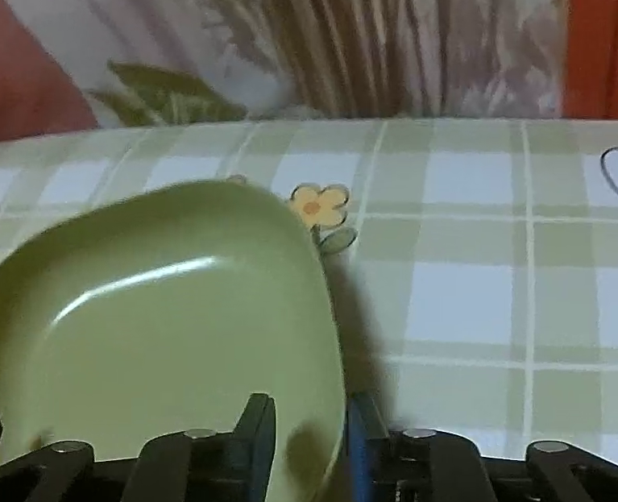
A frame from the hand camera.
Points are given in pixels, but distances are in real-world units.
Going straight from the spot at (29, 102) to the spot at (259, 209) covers 25.7 centimetres.
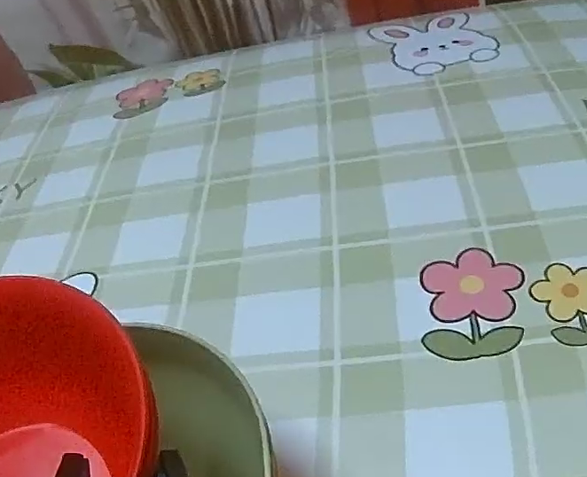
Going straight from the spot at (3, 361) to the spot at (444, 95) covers 28.1 centimetres.
